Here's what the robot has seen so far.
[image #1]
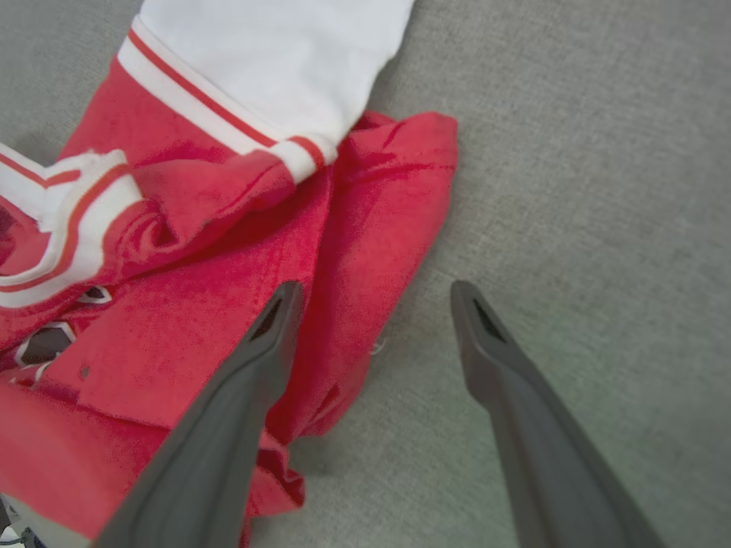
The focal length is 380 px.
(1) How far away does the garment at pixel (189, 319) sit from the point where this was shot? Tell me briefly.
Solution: Roughly 0.122 metres.
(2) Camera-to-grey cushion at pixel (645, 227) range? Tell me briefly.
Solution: Close to 0.112 metres.
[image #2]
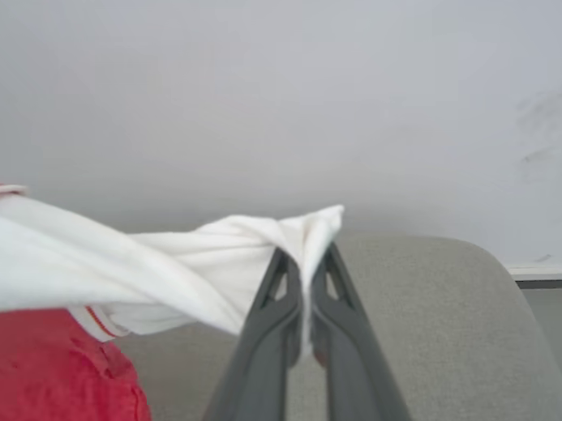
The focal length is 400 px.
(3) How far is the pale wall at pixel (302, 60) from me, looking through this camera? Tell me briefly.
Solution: Depth: 0.476 metres.
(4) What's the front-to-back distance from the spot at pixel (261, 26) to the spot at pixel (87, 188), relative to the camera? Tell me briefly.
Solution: Roughly 0.162 metres farther from the camera.
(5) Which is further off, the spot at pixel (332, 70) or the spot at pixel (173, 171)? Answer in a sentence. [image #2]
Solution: The spot at pixel (173, 171) is the more distant one.
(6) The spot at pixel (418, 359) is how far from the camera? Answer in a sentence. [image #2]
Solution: It's about 0.372 metres away.
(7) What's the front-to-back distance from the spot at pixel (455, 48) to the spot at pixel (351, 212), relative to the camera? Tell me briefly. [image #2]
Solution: By about 0.188 metres.
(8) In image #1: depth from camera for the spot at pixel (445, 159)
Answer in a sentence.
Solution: It's about 0.111 metres away.
